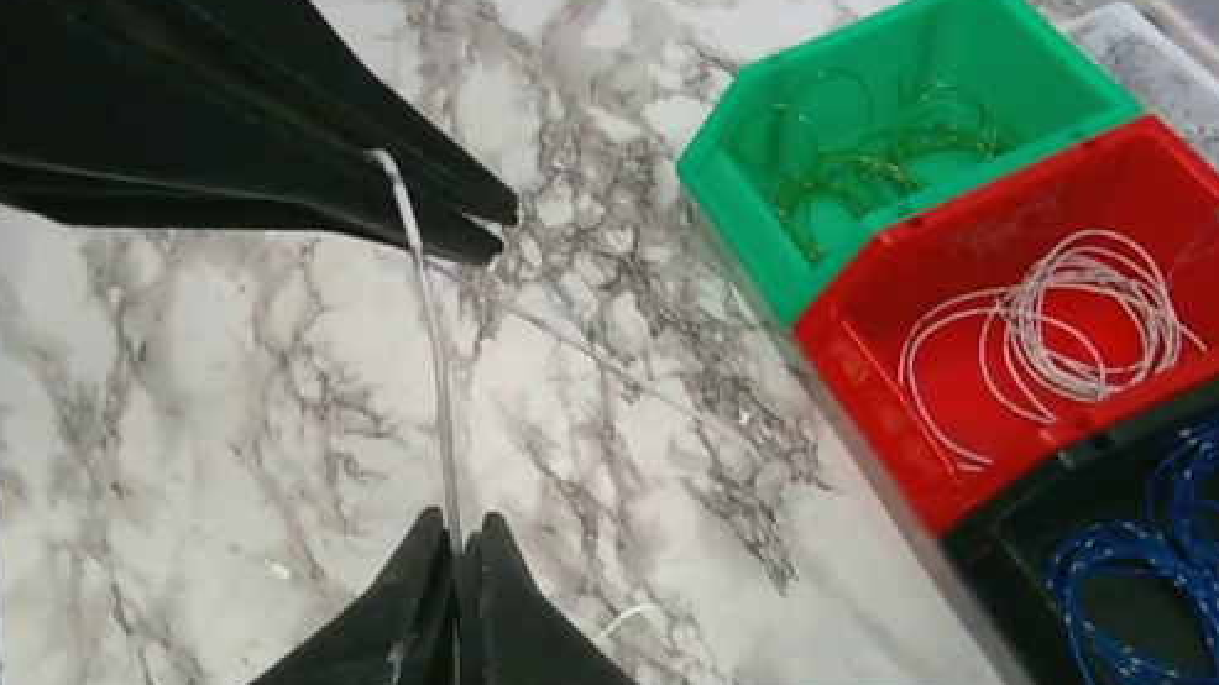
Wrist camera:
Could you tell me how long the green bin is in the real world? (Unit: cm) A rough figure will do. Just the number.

19

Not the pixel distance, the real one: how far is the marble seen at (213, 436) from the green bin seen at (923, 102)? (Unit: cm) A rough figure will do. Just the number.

44

